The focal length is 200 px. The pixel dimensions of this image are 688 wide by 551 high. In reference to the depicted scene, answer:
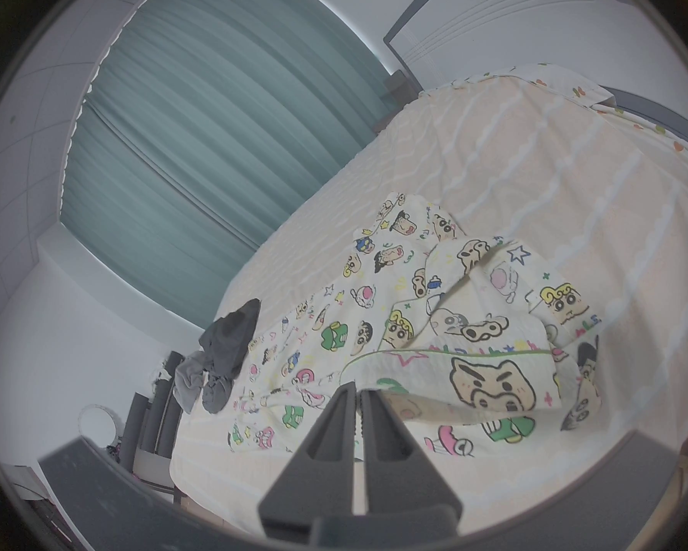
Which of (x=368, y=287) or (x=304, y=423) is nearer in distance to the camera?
(x=304, y=423)

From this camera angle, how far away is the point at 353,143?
1329mm

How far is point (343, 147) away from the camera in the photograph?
133.9 cm

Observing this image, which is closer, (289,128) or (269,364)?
(269,364)

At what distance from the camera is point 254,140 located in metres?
1.227

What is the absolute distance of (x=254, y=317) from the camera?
2.037 ft

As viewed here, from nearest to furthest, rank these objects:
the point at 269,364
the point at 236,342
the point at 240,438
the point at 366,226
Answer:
the point at 240,438
the point at 269,364
the point at 366,226
the point at 236,342

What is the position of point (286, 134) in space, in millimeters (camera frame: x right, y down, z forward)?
(-422, -1011, 1239)

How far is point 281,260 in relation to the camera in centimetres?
82.4

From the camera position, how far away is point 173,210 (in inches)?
55.39

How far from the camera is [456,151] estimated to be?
315 mm

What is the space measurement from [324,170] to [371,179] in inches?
37.56

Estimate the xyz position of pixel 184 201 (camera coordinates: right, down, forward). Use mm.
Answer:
(-1376, -637, 1387)

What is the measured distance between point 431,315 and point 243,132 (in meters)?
1.671

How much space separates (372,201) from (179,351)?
2.772 metres

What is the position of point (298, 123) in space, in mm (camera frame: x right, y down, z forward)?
(-332, -1079, 1197)

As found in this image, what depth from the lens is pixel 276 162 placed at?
4.426 ft

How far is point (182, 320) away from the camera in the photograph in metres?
2.138

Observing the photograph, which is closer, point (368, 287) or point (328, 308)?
point (368, 287)

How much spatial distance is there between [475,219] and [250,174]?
5.291ft

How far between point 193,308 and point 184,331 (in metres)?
0.352

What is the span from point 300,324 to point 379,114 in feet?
5.216

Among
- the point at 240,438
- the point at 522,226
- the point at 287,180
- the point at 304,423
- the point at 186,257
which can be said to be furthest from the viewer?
the point at 186,257
